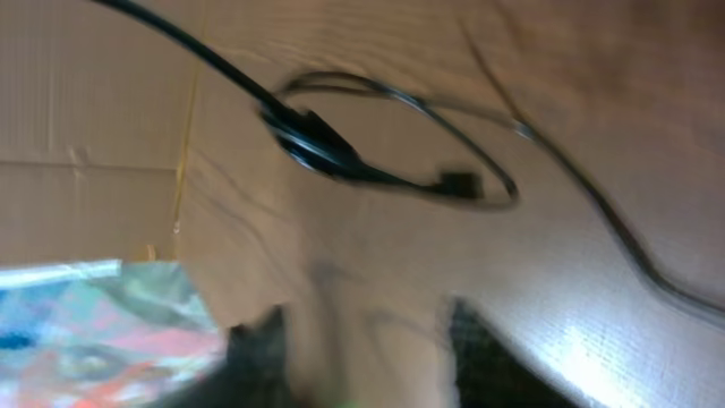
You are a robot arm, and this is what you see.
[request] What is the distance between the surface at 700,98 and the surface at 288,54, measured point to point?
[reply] 40.1cm
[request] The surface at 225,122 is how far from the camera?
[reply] 60.2cm
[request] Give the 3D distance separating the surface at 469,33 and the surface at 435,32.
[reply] 3.2cm
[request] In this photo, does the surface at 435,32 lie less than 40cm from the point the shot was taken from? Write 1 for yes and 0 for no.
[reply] 1
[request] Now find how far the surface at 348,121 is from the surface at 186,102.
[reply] 50.0cm
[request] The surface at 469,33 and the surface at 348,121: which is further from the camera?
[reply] the surface at 348,121
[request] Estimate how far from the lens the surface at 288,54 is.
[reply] 45.7cm
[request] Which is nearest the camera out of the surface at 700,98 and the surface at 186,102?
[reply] the surface at 700,98
